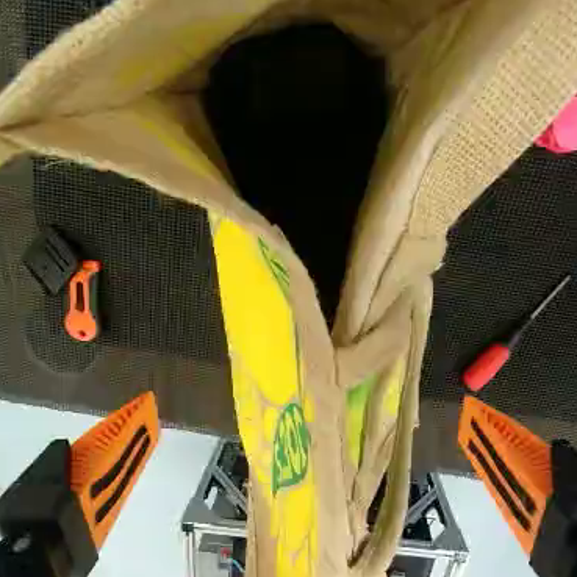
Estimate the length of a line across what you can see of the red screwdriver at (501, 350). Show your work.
Physical size ≈ 16.2 cm
Edge pixels: (466, 386), (562, 290)
Size in pixels = √((562 - 466)² + (386 - 290)²) = 136 px
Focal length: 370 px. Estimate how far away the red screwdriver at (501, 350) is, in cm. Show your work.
Depth = focal length × physical size / size in pixels = 370 × 16.2 / 136 = 44.1 cm
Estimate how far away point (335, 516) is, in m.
0.204
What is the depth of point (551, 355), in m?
0.475
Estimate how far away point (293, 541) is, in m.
0.304
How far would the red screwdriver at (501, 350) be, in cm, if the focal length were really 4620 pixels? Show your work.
Depth = focal length × physical size / size in pixels = 4620 × 16.2 / 136 = 550.3 cm
